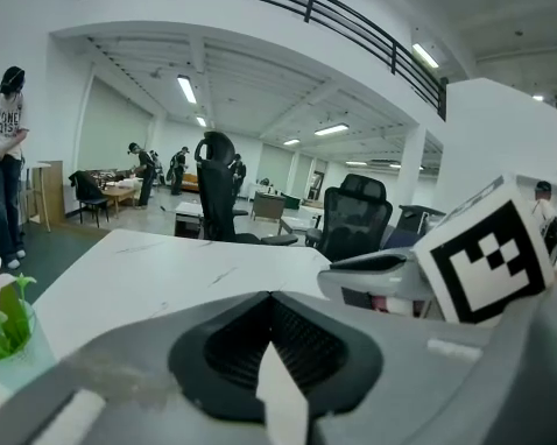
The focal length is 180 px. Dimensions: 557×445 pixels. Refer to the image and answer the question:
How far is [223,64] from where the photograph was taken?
6.354ft

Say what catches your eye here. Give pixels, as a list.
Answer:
- cup (18, 359)

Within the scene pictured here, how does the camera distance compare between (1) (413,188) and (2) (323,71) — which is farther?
(1) (413,188)

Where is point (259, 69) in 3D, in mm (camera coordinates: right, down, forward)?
(-243, -2216, 1985)

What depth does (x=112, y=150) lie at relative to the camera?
270.7 cm

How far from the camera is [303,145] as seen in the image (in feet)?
13.459

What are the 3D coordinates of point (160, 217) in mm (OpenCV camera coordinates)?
(-2218, -55, 2902)

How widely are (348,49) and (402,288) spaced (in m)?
2.461

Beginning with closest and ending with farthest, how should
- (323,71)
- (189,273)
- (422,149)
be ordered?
(189,273), (323,71), (422,149)

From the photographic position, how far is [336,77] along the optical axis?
1.612 metres

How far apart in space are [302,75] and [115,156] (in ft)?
13.922

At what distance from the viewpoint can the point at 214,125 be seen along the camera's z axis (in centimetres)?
419.1

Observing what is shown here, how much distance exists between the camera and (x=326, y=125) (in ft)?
11.666

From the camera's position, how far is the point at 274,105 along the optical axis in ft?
10.376

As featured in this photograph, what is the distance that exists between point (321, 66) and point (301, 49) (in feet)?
0.997

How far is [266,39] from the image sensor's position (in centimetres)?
117.8

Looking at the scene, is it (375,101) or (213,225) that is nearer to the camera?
(213,225)

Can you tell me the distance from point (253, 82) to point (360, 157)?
314.9 cm
